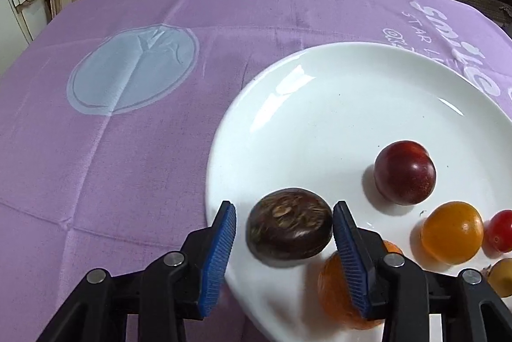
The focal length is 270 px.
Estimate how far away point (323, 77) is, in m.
0.213
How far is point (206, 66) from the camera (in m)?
0.248
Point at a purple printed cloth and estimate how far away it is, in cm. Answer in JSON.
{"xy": [74, 176], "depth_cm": 16.5}
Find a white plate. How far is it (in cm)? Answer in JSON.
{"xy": [313, 122], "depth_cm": 19.7}
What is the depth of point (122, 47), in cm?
26.9
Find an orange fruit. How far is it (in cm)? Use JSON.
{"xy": [452, 234], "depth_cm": 12.2}
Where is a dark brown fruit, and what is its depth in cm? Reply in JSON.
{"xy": [288, 225], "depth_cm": 11.5}
